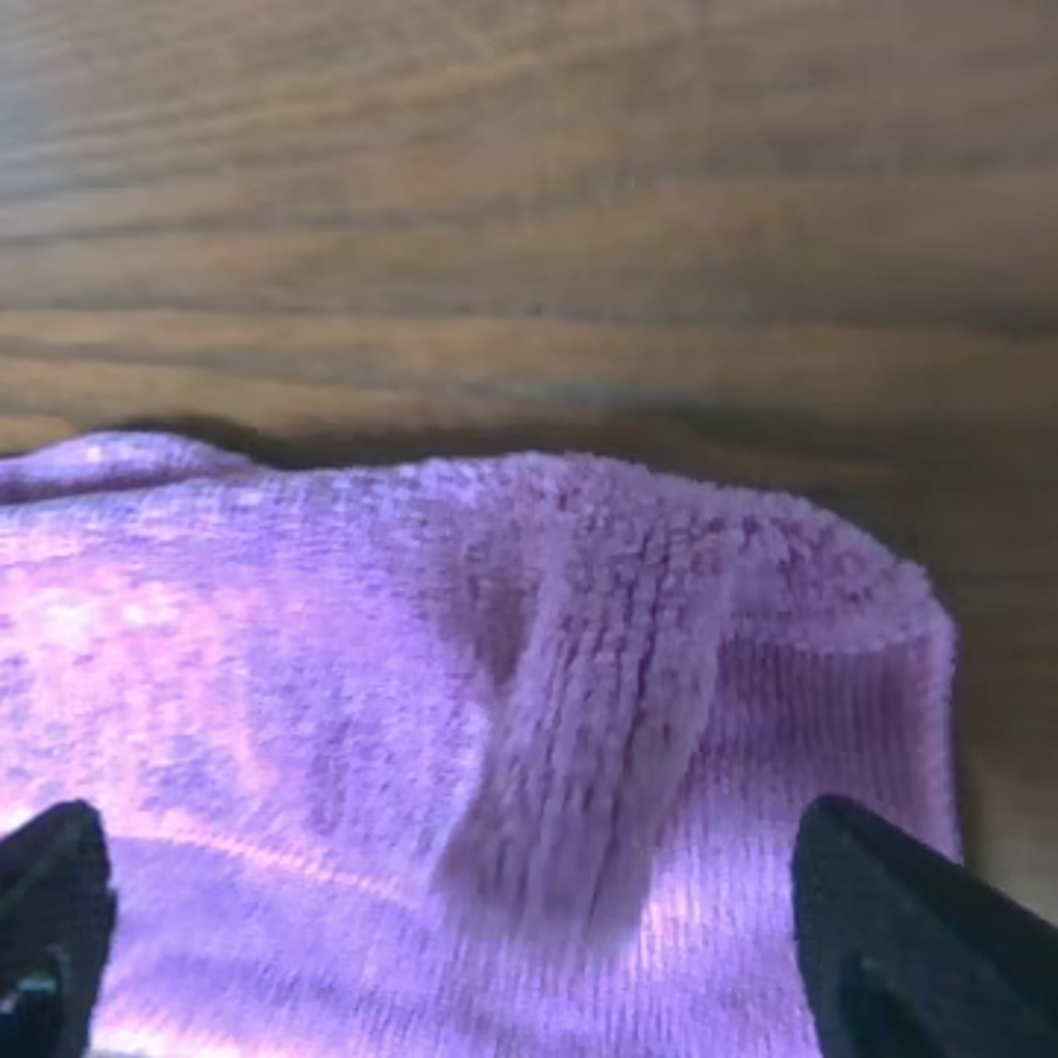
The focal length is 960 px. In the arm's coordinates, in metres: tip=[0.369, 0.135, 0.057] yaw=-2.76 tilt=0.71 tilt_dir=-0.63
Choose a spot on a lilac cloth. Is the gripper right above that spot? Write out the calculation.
Lilac cloth: pixel (451, 703)
Going straight down, the gripper lands at: (527, 835)
Error right in the picture ~ -0.019 m
Error up in the picture ~ 0.016 m
Picture right, in the arm's axes = (cos(yaw), sin(yaw)) = (cos(-2.76), sin(-2.76)) = (-0.928, -0.372)
Picture up, in the arm's axes = (-sin(yaw), cos(yaw)) = (0.372, -0.928)
Move = error right * picture right + error up * picture up = -0.019 * (-0.928, -0.372) + 0.016 * (0.372, -0.928) = (0.024, -0.008) m
Target = tip + move = (0.369, 0.135) + (0.024, -0.008) = (0.393, 0.127) m
Length of the move = sqrt(0.024**2 + (-0.008)**2) = 0.025 m
Lined up (within 0.02 m)? 0.025 >= 0.02, so no
